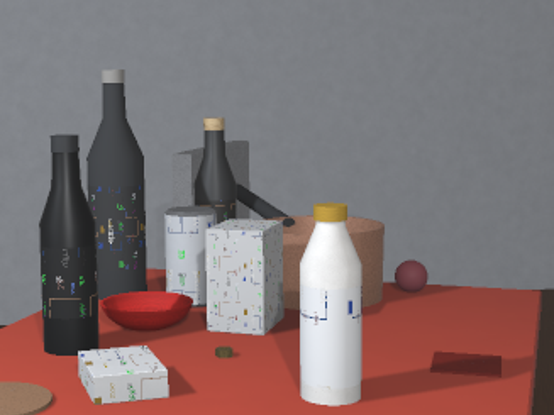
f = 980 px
Could you tell me how far apart the bottle at pixel 331,312 and the bowl at pixel 146,304 really are?
approximately 38.3 cm
At what distance from the camera does the bowl at pixel 146,304 appear?
approximately 118.8 cm
Is the bottle at pixel 331,312 nearer the camera than the surface at 110,190, or is it the reverse?
the bottle at pixel 331,312
Tell me how far into the scene the surface at 278,249 sits, measured from the camera.
approximately 115.8 cm
does the surface at 293,271 exceed 60 cm in distance from the camera
yes
